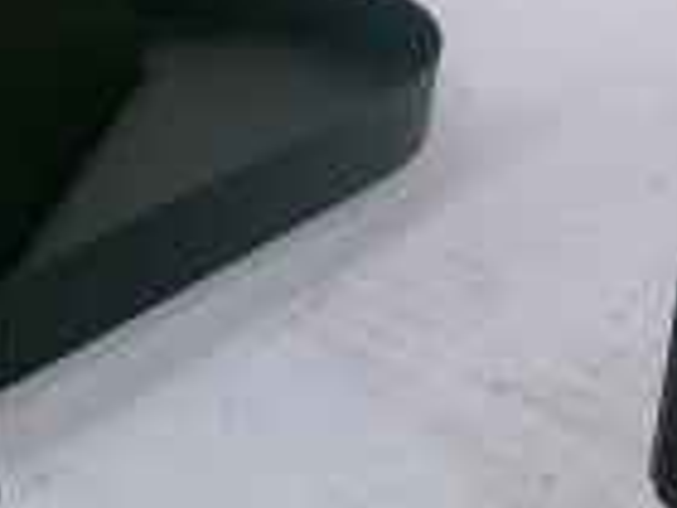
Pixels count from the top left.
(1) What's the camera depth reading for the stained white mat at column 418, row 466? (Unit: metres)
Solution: 0.230
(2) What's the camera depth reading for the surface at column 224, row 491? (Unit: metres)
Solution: 0.219
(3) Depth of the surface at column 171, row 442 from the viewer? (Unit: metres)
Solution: 0.229
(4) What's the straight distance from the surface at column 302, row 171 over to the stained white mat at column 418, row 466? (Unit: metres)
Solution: 0.102
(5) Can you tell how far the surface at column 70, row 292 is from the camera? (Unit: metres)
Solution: 0.243
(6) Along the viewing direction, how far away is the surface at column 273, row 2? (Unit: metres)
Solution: 0.424
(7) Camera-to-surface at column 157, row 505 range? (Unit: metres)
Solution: 0.213
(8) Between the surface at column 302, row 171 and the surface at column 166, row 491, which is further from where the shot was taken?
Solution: surface at column 302, row 171
